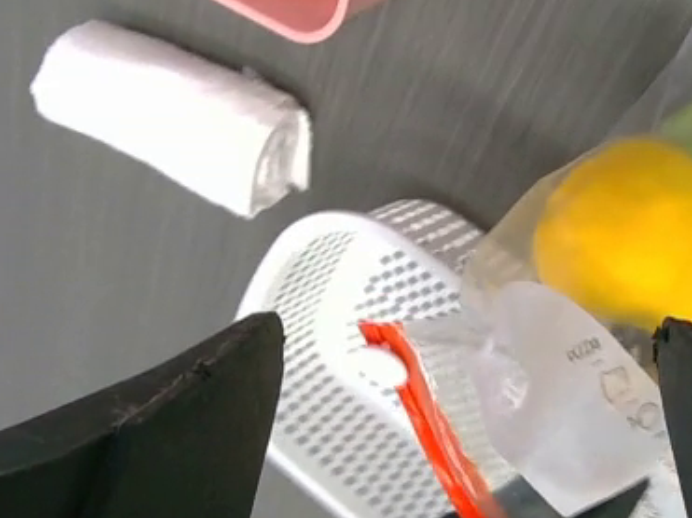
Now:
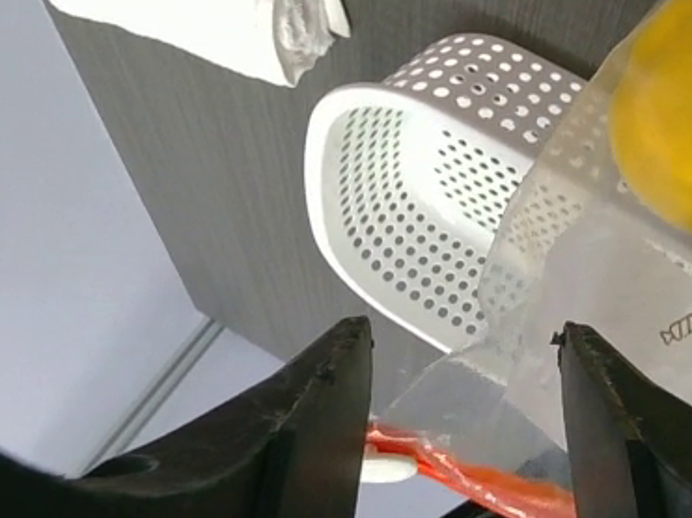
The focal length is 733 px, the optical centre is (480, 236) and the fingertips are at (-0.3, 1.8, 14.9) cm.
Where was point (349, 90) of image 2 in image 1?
[332, 213]
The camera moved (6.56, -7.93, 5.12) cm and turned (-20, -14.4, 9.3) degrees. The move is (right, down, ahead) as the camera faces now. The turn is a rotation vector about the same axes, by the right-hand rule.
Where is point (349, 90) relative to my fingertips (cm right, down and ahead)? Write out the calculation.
Match in image 1: (332, 213)
Lens distortion: small
With the camera's turn undone = (332, 213) rotated by (20, 14.4, -9.3) degrees = (492, -43)
Parallax in x = 492 - 349 = 143 px
Pixels from centre = 492 - 480 = 12 px
Depth = (focal length * move right - pixels from centre * move ahead) / parallax = (733 * 6.56 - 12 * 5.12) / 143 = (4808.48 - 61.44) / 143 = 4747.04 / 143 = 33.2 cm
Right of the camera = (x - centre x) * depth / focal length = (349 - 480) * 33.2 / 733 = -5.9 cm
Down from the camera = (y - centre y) * depth / focal length = (90 - 236) * 33.2 / 733 = -6.6 cm
From the fingertips = (right, down, depth) - fingertips = (-5.9, -6.6, 33.2) - (-0.3, 1.8, 14.9) = (-5.6, -8.4, 18.3) cm
Is that point where the fingertips would close? no
